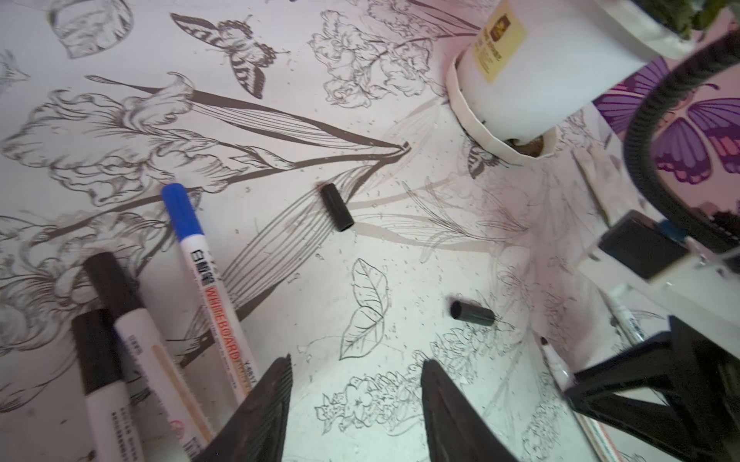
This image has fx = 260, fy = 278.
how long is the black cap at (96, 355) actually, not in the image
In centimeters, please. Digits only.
3.4

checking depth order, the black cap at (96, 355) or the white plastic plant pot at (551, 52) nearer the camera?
black cap

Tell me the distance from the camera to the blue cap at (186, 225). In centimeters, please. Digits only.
15.3

